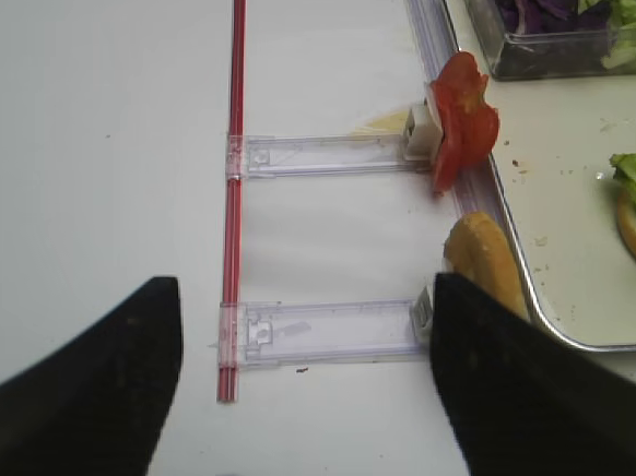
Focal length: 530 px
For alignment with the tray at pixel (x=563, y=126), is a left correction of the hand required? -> no
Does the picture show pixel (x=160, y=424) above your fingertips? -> no
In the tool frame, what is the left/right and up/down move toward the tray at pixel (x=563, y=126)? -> 20.4 centimetres right / 3.8 centimetres down
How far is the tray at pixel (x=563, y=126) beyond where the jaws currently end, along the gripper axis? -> 30.4 centimetres
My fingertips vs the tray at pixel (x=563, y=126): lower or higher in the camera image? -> lower
